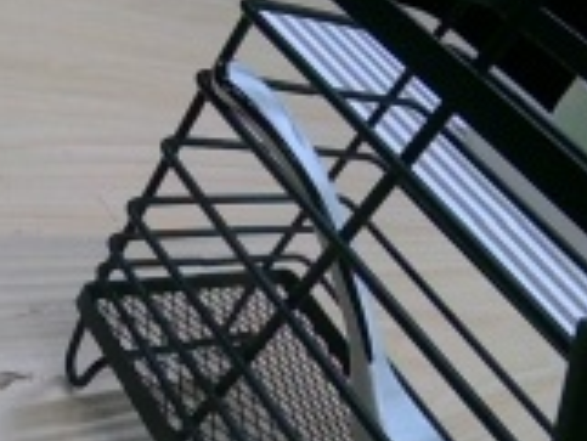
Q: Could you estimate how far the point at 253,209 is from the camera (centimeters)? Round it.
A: About 34 cm
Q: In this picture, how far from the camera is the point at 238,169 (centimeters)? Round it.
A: About 36 cm
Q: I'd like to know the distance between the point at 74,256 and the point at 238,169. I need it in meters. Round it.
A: About 0.12 m
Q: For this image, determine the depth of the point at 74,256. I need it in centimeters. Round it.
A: About 25 cm
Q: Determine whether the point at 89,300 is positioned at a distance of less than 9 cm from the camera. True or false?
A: False
